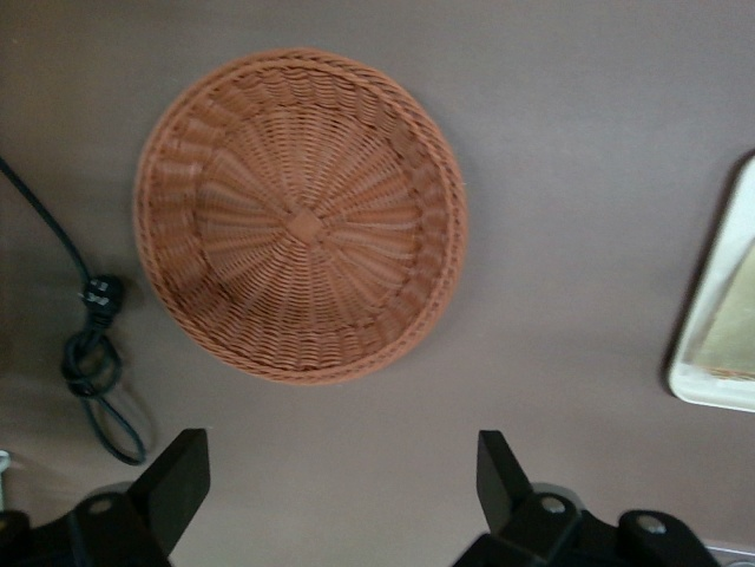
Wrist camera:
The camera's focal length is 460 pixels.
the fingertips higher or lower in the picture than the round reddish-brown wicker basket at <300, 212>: Lower.
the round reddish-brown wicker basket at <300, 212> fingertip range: 31 cm.
